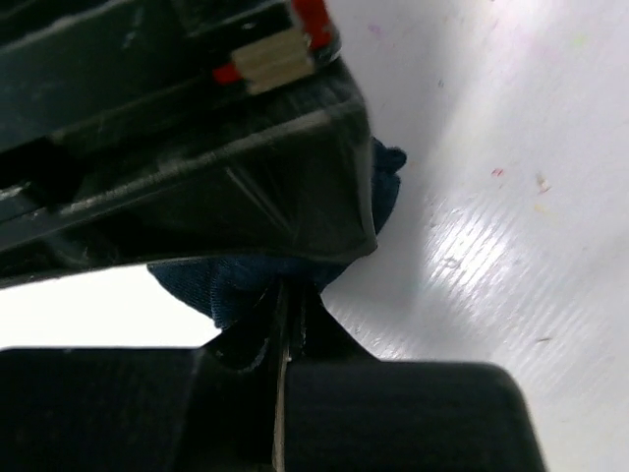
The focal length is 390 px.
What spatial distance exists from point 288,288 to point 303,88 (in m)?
0.07

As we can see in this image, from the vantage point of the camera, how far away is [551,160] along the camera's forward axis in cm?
12.8

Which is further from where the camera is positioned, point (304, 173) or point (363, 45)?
point (363, 45)

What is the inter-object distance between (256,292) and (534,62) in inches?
4.84

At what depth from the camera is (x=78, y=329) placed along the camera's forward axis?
0.20m

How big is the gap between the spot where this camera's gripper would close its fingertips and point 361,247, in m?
0.04

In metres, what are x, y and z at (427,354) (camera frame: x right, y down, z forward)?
(0.046, 0.047, 0.155)

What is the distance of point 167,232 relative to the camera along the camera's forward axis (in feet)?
0.30

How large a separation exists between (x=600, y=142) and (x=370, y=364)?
133 mm

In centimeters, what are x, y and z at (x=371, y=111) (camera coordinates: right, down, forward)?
(2.1, -4.6, 13.9)

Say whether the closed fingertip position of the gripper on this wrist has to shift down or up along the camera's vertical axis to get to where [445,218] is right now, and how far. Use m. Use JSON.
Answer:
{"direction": "up", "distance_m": 0.025}

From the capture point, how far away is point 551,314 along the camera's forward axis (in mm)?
139

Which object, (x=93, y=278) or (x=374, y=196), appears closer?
(x=374, y=196)

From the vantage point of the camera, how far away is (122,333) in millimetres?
192

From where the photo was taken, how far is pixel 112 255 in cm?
8.5

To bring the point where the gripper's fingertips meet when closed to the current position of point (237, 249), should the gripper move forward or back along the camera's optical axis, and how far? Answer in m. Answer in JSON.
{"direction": "back", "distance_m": 0.046}

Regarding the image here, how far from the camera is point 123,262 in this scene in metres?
0.09

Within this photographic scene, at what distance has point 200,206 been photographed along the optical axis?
88mm

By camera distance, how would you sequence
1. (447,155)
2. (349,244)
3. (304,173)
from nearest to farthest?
1. (304,173)
2. (349,244)
3. (447,155)

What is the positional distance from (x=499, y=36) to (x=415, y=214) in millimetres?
64

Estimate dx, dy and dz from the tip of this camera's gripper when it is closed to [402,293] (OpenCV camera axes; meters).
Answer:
(0.041, 0.004, 0.002)

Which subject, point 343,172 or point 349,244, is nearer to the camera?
point 343,172

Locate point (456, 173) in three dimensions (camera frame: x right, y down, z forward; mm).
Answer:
(51, -23, 137)

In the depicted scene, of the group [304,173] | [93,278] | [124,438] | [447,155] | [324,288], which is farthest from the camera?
[93,278]

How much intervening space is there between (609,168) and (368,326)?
10.1 centimetres

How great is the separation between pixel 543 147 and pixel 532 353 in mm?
76

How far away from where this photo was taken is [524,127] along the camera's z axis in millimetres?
128
